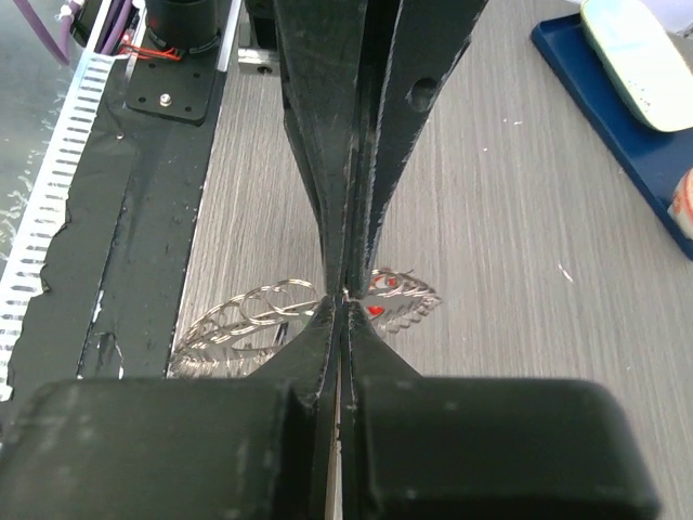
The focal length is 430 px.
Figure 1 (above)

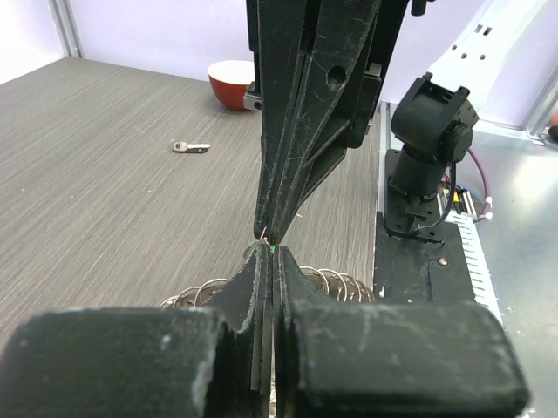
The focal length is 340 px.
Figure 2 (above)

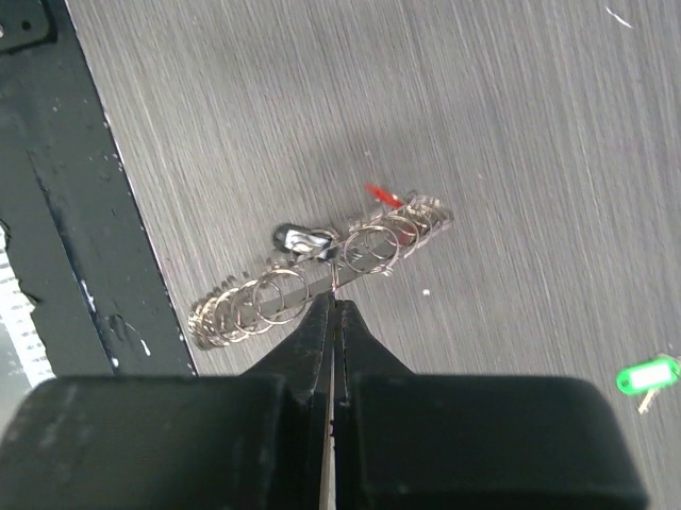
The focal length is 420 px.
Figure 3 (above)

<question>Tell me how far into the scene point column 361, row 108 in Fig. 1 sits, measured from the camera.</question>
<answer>Close to 4.6 inches.</answer>
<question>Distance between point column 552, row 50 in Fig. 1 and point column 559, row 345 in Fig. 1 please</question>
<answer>~14.8 inches</answer>
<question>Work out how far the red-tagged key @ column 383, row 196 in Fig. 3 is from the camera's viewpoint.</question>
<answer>It's roughly 12.0 inches from the lens.</answer>
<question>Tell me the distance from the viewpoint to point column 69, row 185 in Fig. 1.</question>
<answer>Its depth is about 13.6 inches.</answer>
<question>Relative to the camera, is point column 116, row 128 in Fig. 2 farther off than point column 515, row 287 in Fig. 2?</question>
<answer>yep</answer>
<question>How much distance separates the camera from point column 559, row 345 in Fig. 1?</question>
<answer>About 16.3 inches.</answer>
